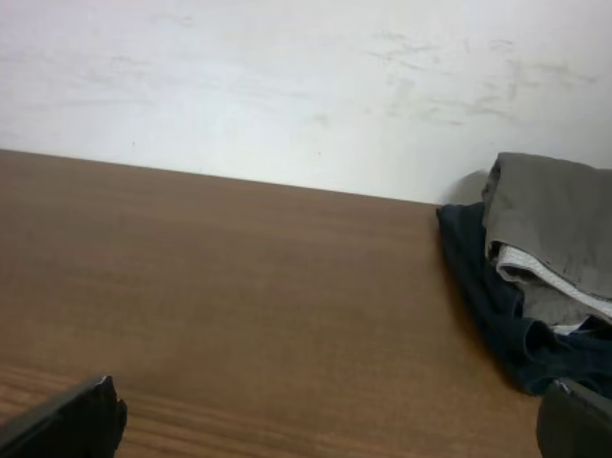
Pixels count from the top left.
How far apart sideways are the gripper tips and the cloth at (604, 357), and in what direction (centimetres)?
Answer: 20.5 centimetres to the right.
Camera-to-cloth at (604, 357) range (centimetres)?
Answer: Approximately 33.6 centimetres.
